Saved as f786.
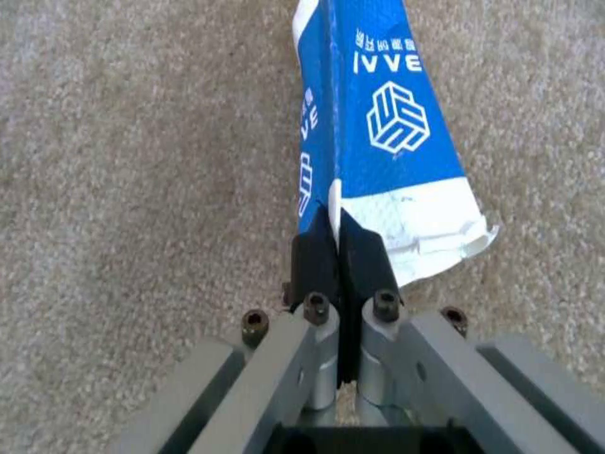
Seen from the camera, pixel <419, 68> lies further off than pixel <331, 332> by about 74 mm.
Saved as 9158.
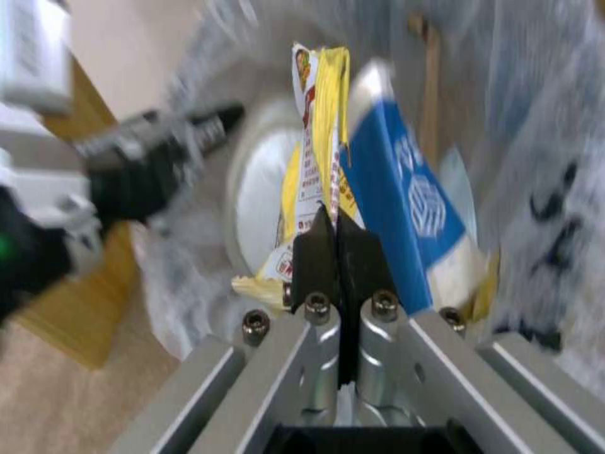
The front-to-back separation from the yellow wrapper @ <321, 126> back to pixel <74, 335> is 365 mm.
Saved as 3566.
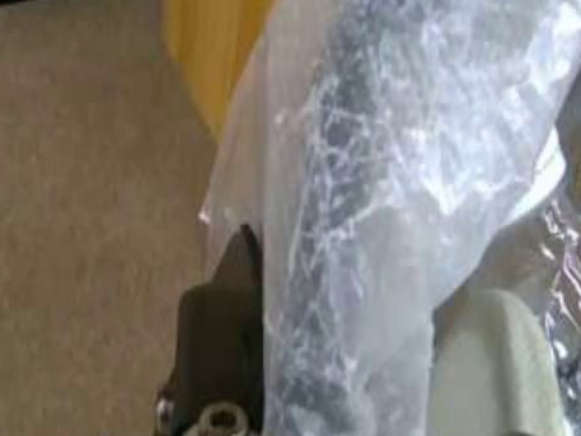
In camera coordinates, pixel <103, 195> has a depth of 588 mm.
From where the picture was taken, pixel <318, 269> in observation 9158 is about 109 mm away.
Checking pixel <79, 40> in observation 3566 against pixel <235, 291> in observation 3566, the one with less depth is pixel <235, 291> in observation 3566.
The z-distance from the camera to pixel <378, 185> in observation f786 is 150 mm.
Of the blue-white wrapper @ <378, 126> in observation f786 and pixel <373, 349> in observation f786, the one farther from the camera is the blue-white wrapper @ <378, 126> in observation f786.
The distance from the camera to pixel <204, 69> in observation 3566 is 659 mm.
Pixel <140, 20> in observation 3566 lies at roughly 763 mm from the camera.
